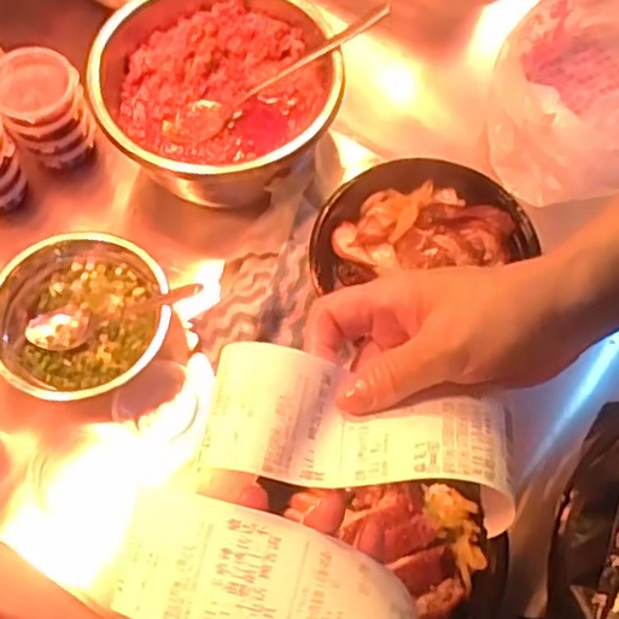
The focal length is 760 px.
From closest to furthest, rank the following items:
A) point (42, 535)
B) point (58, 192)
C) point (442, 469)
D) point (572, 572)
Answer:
point (442, 469), point (572, 572), point (42, 535), point (58, 192)

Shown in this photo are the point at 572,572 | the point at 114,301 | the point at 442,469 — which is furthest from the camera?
the point at 114,301

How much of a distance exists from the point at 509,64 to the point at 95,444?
456 mm

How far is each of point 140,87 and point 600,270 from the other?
47.2cm

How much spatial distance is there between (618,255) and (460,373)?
82 mm

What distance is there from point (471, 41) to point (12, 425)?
1.917 ft

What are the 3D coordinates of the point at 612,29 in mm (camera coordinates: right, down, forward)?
(303, -278, 762)

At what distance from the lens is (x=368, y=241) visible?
1.904ft

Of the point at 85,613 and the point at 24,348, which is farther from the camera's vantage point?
the point at 24,348

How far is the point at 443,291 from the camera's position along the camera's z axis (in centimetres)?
31.3

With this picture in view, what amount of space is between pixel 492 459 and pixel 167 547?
0.139 metres

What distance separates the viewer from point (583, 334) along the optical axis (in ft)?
1.051

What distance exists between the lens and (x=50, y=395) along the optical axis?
0.546m

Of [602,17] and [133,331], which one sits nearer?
[133,331]

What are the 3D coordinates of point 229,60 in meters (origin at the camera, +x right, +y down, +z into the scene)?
(-0.065, -0.205, 0.656)

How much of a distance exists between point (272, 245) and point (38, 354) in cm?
20.1

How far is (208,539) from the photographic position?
307mm

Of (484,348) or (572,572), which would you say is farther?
(572,572)

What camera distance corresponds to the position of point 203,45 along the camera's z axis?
2.132 feet

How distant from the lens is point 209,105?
657mm

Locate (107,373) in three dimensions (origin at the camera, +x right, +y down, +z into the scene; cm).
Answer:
(-15.1, 4.9, 58.2)

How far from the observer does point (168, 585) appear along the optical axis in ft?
1.005

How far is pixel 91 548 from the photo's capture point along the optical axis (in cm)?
56.3
